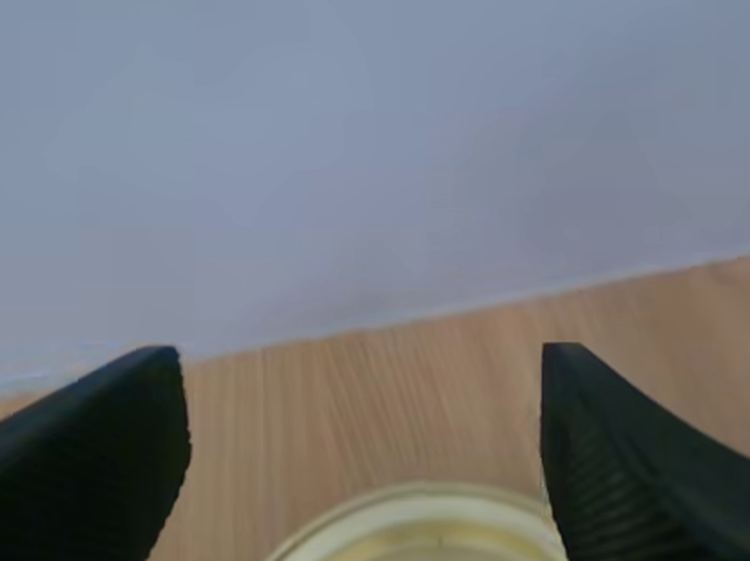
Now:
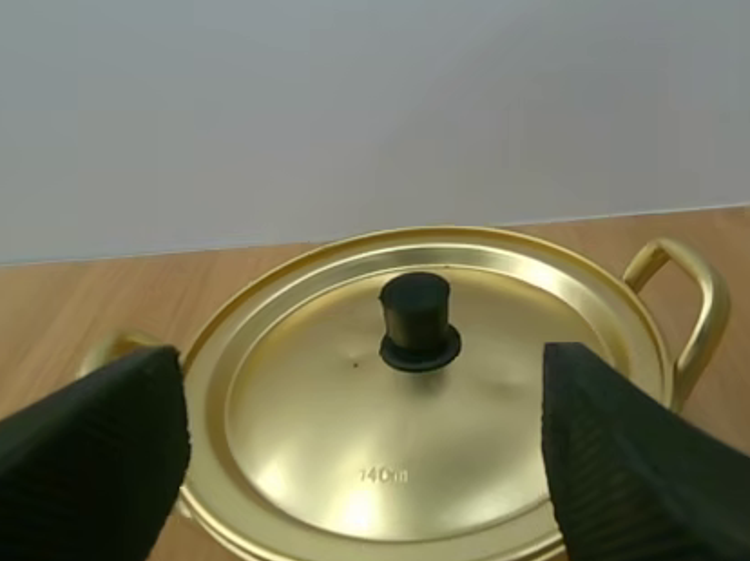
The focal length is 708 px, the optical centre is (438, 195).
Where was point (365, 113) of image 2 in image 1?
[302, 270]
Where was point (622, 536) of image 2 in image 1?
on the gripper
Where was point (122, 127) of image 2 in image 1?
out of view
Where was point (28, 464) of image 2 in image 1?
on the gripper
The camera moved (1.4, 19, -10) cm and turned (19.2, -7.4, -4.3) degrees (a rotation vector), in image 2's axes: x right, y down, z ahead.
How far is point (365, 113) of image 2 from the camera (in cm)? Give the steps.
Match in image 1: (302, 270)
Lens distortion: small
With the camera's turn undone = (302, 270) rotated by (-19.2, 7.4, 4.3) degrees = (372, 517)
Shift in y = 517 - 113 = 404 px
Pixels from centre = 517 - 195 = 322 px
Depth = (focal length · move down - pixels from centre · move ahead) / shift = (708 · 19 - 322 · (-10)) / 404 = (13452 - (-3220)) / 404 = 16672 / 404 = 41.3 cm
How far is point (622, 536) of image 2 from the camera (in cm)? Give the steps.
Match in image 1: it moves with the camera, so can't triangulate
Estimated depth ≈ 8.0 cm
